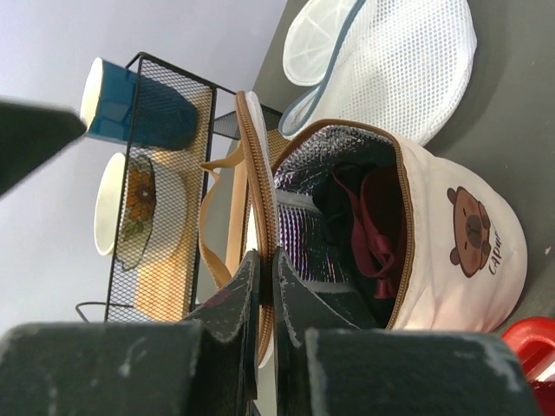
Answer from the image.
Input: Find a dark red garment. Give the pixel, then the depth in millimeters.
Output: 377,230, 256 millimeters
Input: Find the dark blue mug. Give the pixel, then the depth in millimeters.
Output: 130,108, 342 millimeters
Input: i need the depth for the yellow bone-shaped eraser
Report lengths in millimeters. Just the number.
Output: Not in the image.
